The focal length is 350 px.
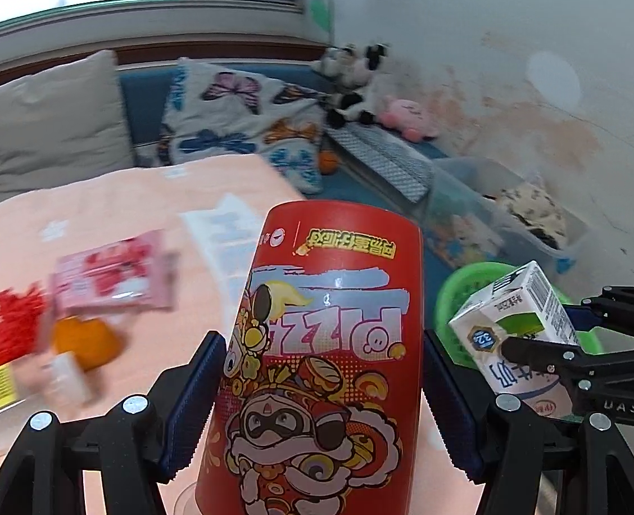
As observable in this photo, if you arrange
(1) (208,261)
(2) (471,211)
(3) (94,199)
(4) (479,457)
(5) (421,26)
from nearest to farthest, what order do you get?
(4) (479,457), (1) (208,261), (3) (94,199), (2) (471,211), (5) (421,26)

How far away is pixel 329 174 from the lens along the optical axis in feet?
4.144

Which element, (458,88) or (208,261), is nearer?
(208,261)

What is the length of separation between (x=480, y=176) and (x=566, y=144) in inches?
13.03

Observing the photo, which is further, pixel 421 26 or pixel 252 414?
pixel 421 26

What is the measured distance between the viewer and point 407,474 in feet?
0.291

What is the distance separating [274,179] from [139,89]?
2.691 ft

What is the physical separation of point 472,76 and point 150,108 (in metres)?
1.104

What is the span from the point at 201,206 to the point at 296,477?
1.357 ft

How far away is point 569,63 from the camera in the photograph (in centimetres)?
66.3

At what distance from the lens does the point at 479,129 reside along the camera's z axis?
101.5 cm

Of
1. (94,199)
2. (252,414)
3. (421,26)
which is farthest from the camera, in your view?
(421,26)

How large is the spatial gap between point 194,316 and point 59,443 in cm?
25.5

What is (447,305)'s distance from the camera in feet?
1.167

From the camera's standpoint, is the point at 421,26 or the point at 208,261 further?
the point at 421,26

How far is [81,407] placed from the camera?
207 millimetres

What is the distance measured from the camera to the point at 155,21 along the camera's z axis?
4.391ft

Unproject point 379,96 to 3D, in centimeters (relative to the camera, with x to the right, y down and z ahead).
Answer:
(23.3, -60.2, 118.3)

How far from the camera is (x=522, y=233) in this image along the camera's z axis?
66.0 centimetres

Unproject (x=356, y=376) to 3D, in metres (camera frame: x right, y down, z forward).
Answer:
(0.011, 0.032, 0.090)

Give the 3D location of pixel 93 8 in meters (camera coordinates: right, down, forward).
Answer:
(-1.126, -1.236, 1.113)

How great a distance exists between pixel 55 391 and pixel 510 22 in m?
1.302

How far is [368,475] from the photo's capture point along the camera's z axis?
8.2 centimetres
